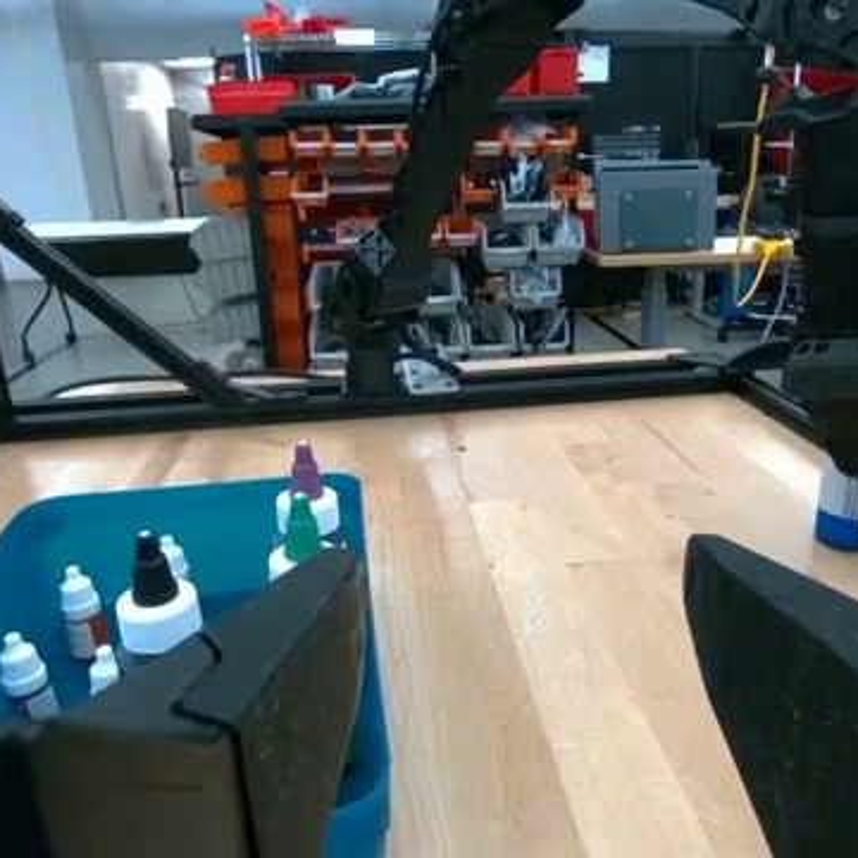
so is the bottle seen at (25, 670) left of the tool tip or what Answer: Yes
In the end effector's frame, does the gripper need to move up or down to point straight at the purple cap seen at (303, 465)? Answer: Go down.
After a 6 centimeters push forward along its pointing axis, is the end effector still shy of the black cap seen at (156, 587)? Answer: Yes
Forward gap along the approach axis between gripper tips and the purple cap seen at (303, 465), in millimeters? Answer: Roughly 216 millimeters.
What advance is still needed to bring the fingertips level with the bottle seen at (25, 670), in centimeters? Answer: 17.8 centimeters.
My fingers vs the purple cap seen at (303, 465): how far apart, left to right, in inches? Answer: Maybe 3.0 inches to the left.
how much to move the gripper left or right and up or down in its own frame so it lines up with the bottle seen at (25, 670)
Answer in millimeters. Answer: You'd move 195 millimeters to the left and 157 millimeters down.
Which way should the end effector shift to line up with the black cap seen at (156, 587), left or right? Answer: Easy: left.
